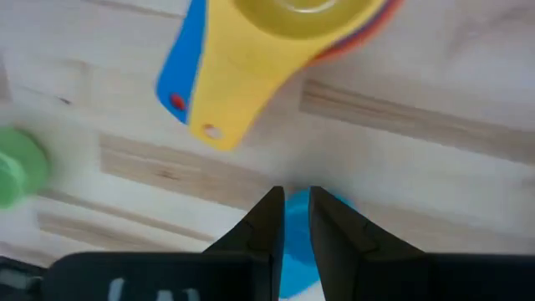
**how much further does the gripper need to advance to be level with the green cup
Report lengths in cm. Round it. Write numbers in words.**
nine centimetres

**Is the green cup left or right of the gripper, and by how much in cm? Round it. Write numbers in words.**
left by twenty centimetres

